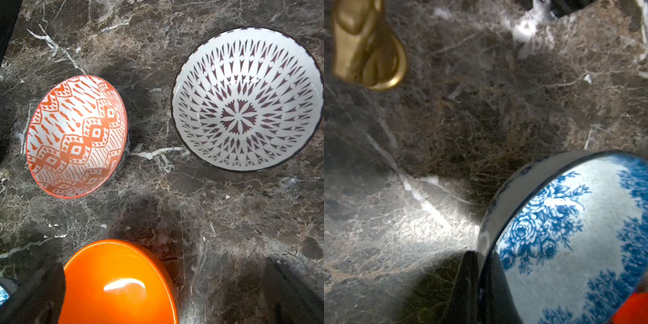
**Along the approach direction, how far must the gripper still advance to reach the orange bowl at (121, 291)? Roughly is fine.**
73 millimetres

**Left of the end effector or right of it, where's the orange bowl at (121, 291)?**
Left

